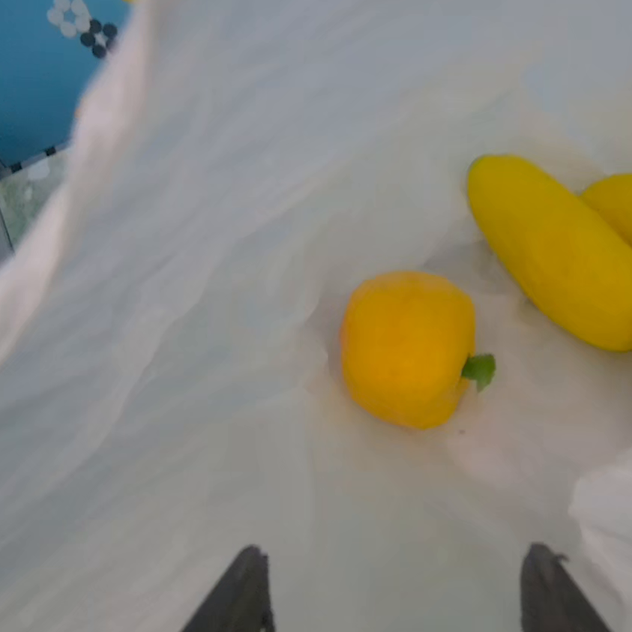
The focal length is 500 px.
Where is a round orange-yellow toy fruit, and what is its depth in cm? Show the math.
Location: (408, 351)
Edges: (391, 423), (420, 272)
Apparent size = √((420 - 391)² + (423 - 272)²) = 154 px
True size ≈ 6.6 cm
Distance = focal length × true size / apparent size = 500 × 6.6 / 154 = 21.4 cm
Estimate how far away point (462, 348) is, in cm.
22.0
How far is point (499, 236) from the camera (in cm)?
25.8
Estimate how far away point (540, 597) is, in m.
0.08
